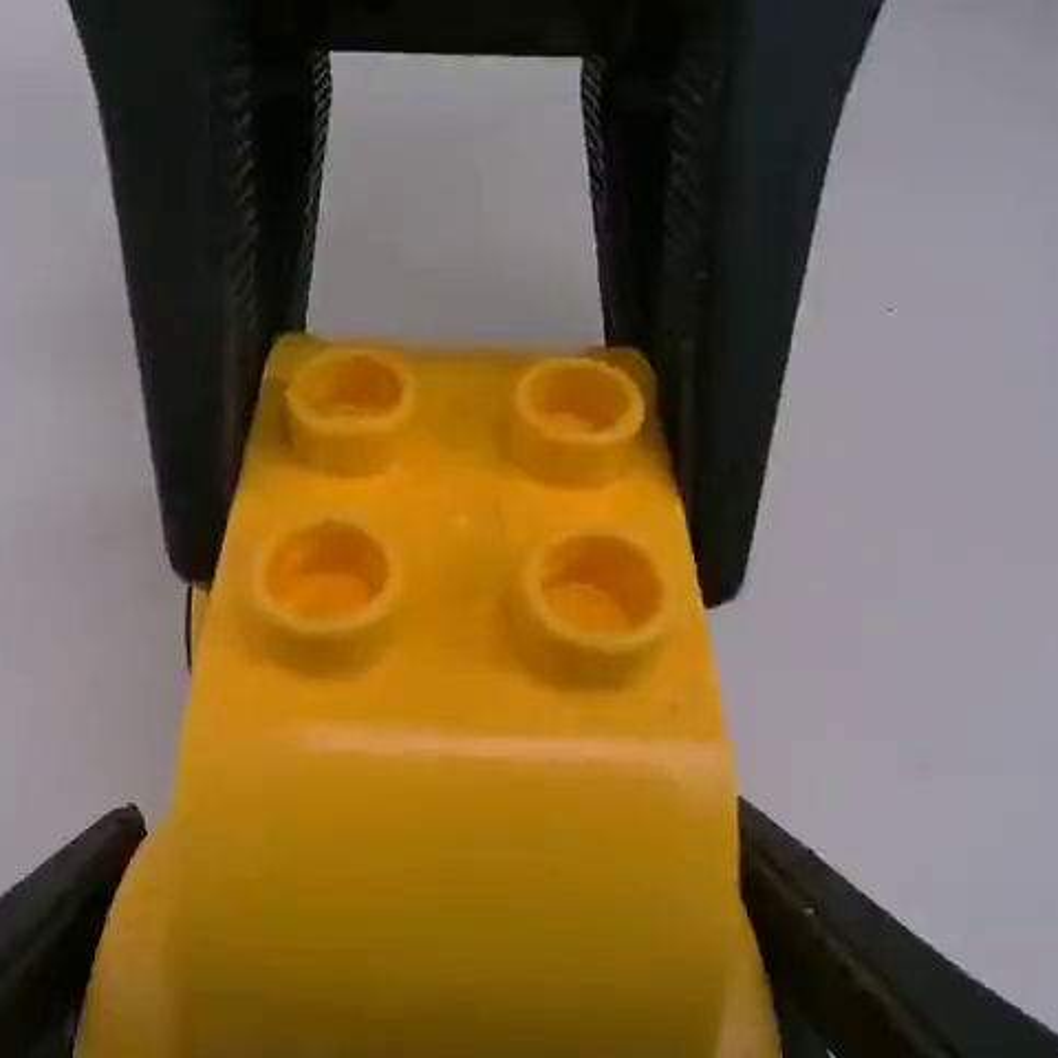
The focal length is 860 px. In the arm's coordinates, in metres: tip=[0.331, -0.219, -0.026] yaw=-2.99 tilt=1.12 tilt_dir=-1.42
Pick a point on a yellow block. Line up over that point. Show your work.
Yellow block: pixel (450, 836)
Going straight down, the gripper lands at: (426, 849)
Offset right in the image ≈ 0.001 m
Offset up in the image ≈ -0.014 m
Image right, in the arm's axes = (cos(yaw), sin(yaw)) = (cos(-2.99), sin(-2.99)) = (-0.989, -0.151)
Image up, in the arm's axes = (-sin(yaw), cos(yaw)) = (0.151, -0.989)
Move = offset right * image right + offset up * image up = 0.001 * (-0.989, -0.151) + (-0.014) * (0.151, -0.989) = (-0.003, 0.014) m
Target = tip + move = (0.331, -0.219) + (-0.003, 0.014) = (0.328, -0.205) m
Length of the move = sqrt((-0.003)^2 + 0.014^2) = 0.014 m
Lined up to begin with (within 0.02 m)? 0.014 < 0.02, so yes
